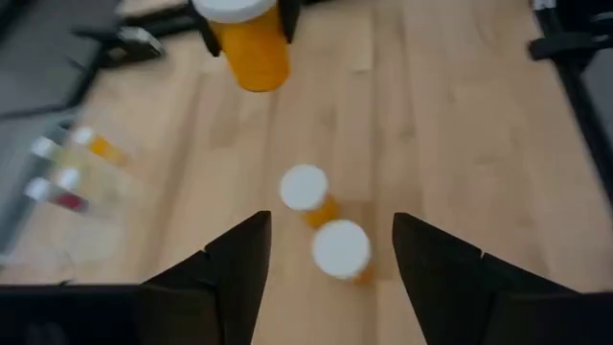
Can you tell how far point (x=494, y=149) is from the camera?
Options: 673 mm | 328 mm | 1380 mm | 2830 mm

328 mm

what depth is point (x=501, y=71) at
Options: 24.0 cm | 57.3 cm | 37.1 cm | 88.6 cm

37.1 cm

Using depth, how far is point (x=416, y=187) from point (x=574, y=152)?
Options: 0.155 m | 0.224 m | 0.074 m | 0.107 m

0.155 m

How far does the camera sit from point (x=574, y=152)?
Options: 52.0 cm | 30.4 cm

30.4 cm

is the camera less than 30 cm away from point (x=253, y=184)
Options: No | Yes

No

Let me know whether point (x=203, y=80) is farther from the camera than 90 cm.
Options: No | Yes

No

